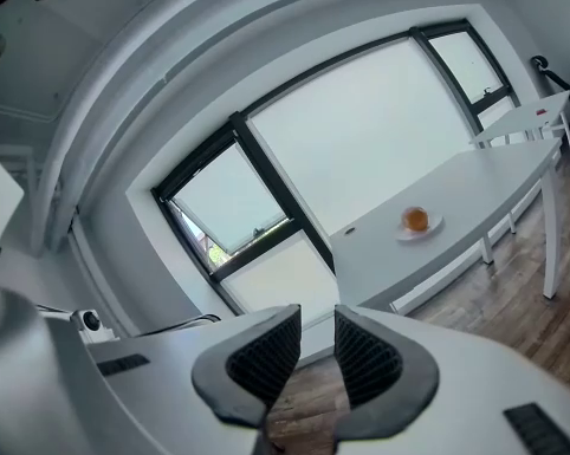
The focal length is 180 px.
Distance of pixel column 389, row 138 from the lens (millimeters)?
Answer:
The camera is 1035 mm from pixel column 389, row 138.
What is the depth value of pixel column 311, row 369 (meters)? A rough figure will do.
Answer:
Its depth is about 1.09 m.
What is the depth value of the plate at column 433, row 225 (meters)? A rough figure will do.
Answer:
0.37 m or so.
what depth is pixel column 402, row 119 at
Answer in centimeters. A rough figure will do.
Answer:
I'd say 98 cm.
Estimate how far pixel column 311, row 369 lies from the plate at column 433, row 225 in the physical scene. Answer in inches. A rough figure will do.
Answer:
That's roughly 50 in.
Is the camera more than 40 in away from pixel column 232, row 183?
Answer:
Yes
